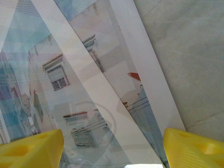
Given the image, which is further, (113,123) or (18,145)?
(113,123)

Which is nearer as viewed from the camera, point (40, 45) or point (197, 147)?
point (197, 147)

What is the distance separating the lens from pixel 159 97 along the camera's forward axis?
0.093 metres

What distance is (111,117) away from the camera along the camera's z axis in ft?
0.383

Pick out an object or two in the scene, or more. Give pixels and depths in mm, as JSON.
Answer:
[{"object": "mat strips", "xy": [102, 94], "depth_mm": 119}]

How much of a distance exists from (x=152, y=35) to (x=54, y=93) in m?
0.119

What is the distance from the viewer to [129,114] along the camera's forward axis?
10.7cm

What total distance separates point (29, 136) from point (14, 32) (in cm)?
14.7

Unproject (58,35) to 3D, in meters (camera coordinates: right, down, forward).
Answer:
(-0.053, -0.049, 0.137)

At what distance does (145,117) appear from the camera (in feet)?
0.329

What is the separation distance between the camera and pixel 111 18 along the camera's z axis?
0.103 m

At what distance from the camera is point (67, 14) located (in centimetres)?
12.6

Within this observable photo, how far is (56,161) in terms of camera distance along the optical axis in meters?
0.084

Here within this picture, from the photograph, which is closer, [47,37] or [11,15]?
[47,37]

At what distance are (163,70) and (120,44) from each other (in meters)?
0.036

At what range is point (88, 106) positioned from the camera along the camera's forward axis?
5.09 inches

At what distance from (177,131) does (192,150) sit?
0.83 inches

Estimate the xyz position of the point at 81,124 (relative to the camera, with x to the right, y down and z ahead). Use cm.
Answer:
(-2.9, 4.0, 13.8)
